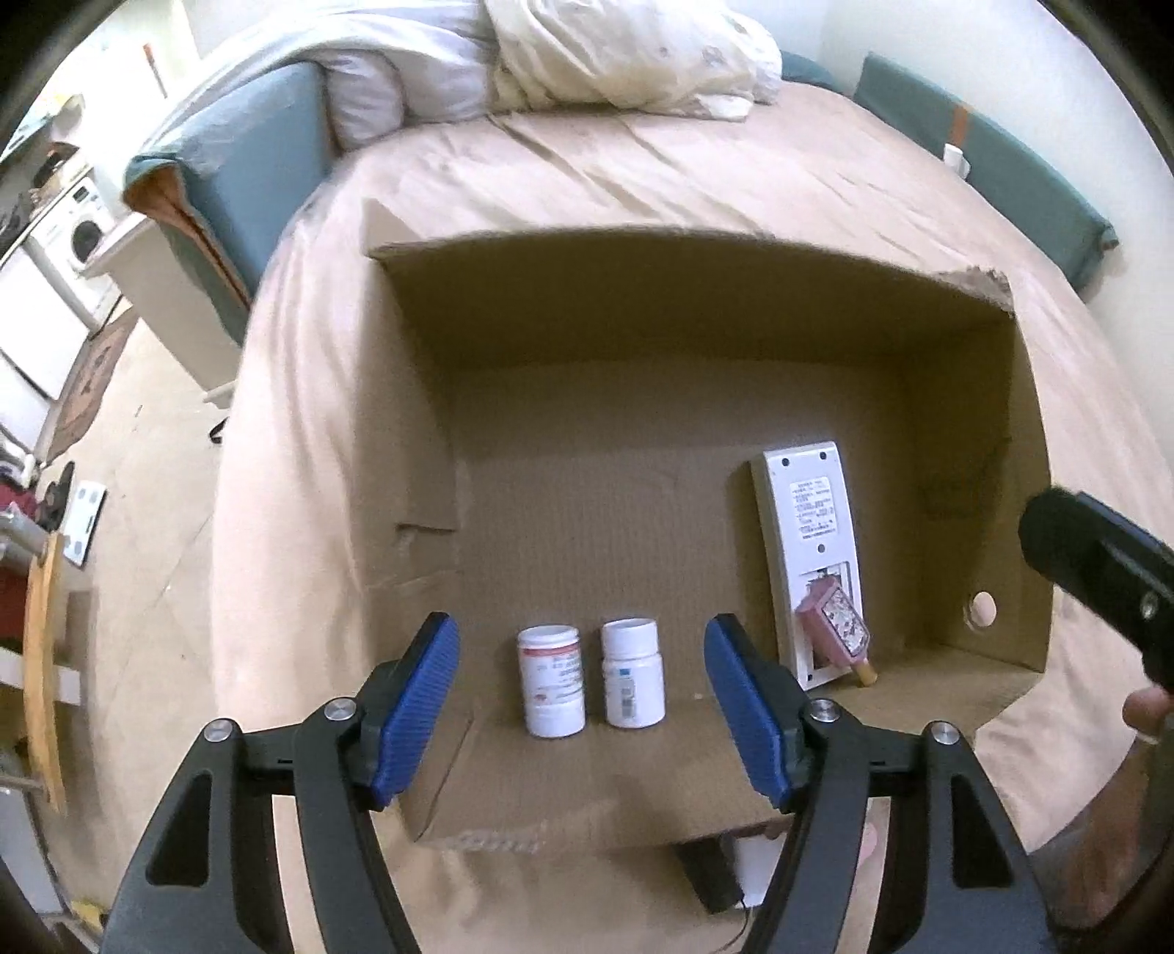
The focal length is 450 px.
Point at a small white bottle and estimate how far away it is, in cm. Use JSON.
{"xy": [633, 667], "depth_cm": 18.4}
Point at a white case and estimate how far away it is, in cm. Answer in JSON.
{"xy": [800, 488], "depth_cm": 19.8}
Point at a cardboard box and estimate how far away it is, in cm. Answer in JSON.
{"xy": [588, 395], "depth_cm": 21.8}
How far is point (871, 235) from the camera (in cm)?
39.8
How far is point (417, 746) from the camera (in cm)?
7.9
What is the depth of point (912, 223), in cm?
43.6
